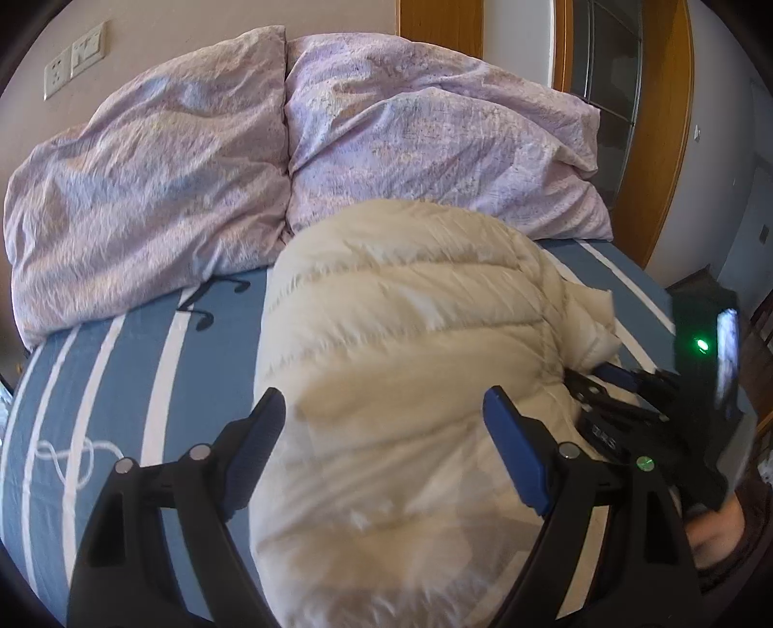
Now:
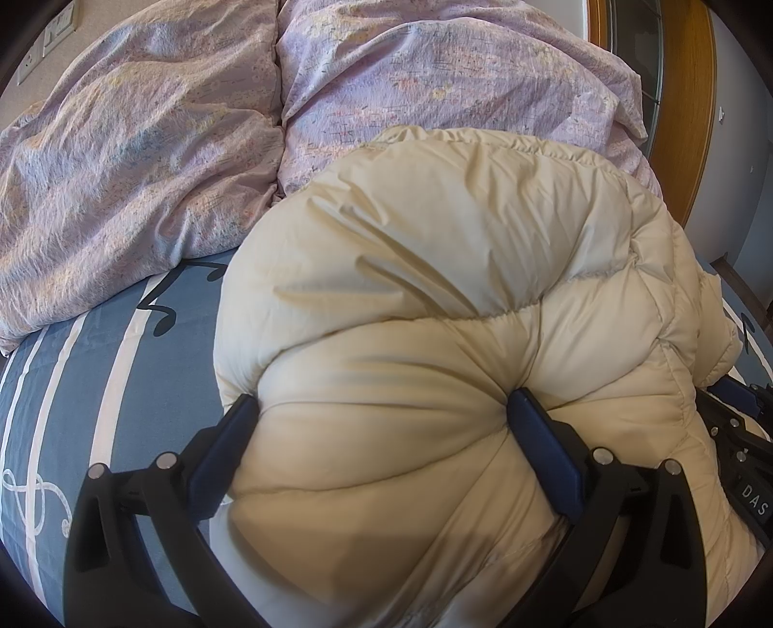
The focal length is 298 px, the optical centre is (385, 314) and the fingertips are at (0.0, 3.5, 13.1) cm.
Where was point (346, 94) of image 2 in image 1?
[338, 156]
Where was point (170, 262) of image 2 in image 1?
[202, 277]
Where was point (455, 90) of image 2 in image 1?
[417, 155]
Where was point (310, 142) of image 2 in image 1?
[311, 192]
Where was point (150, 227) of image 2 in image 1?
[190, 250]
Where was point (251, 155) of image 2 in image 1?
[267, 199]
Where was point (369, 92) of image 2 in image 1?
[355, 156]
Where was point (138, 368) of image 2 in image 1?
[186, 353]
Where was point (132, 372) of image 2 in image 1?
[181, 356]
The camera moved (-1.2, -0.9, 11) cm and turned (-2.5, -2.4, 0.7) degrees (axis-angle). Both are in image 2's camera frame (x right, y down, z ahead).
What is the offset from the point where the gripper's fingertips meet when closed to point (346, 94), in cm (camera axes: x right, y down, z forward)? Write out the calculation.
Match in image 1: (338, 156)
Lens distortion: too large to triangulate
Estimated depth ~ 22.4 cm
Right of the camera ~ -3.7 cm
Down from the camera ~ -20.9 cm
From the fingertips = (right, down, depth) - fingertips = (-3.7, -20.9, 22.4) - (0.0, 3.5, 13.1) = (-3.7, -24.4, 9.3) cm
Between the fingers? no
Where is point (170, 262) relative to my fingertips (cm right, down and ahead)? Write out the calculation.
Match in image 1: (202, 277)
Lens distortion: too large to triangulate
Estimated depth ~ 24.6 cm
Right of the camera ~ -22.2 cm
Down from the camera ~ -5.4 cm
From the fingertips = (right, down, depth) - fingertips = (-22.2, -5.4, 24.6) - (0.0, 3.5, 13.1) = (-22.2, -8.9, 11.5) cm
Between the fingers? no
